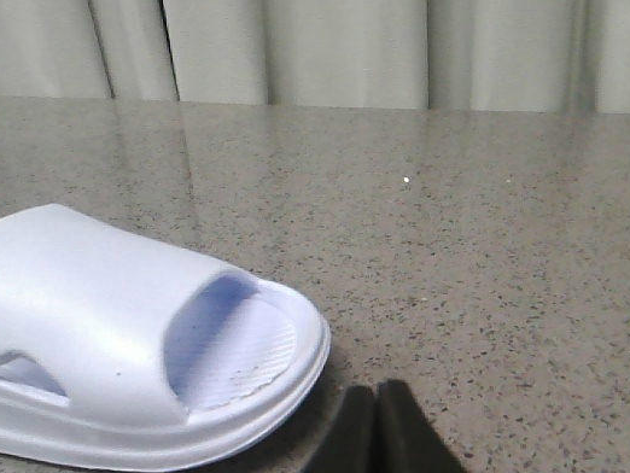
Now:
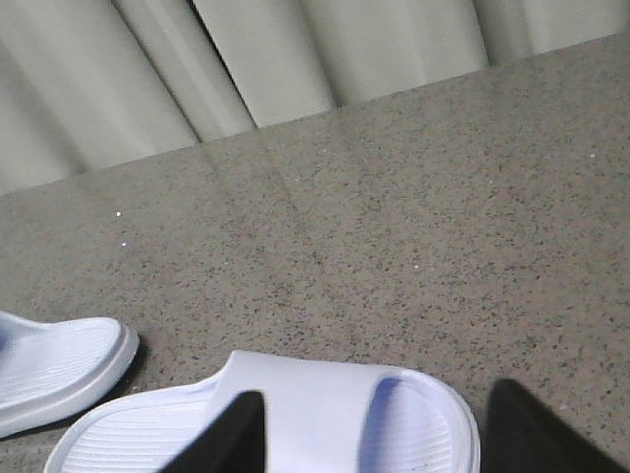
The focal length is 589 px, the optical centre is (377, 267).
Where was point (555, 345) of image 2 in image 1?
[437, 308]
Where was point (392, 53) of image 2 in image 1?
[339, 68]
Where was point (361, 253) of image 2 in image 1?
[251, 205]
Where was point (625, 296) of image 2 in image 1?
[518, 282]
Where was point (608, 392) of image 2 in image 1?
[484, 354]
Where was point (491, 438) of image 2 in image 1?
on the gripper
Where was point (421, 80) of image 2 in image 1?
[360, 102]
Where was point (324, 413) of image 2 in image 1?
[147, 276]
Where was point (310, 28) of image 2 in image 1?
[265, 18]
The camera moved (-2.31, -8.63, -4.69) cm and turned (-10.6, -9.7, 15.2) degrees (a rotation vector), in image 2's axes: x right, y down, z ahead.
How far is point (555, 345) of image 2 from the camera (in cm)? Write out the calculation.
Same point in image 1: (437, 308)
Lens distortion: small
With the camera's turn undone = (437, 308) rotated by (10.6, 9.7, -15.2) degrees = (535, 168)
Shift in y = 168 − 345 = -177 px
Pixels from centre = 168 − 267 = -99 px
Depth = (focal length × move down − pixels from centre × move ahead) ÷ shift = (589 × (-8.63) − (-99) × (-4.69)) ÷ (-177) = (-5083.07 − 464.31) ÷ (-177) = -5547.38 ÷ (-177) = 31.3 cm
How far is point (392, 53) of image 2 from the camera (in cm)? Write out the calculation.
Same point in image 1: (339, 68)
Lens distortion: small
With the camera's turn undone = (339, 68) rotated by (10.6, 9.7, -15.2) degrees = (369, -55)
Shift in y = -55 − 53 = -108 px
Pixels from centre = -55 − 267 = -322 px
Depth = (focal length × move down − pixels from centre × move ahead) ÷ shift = (589 × (-8.63) − (-322) × (-4.69)) ÷ (-108) = (-5083.07 − 1510.18) ÷ (-108) = -6593.25 ÷ (-108) = 61.0 cm
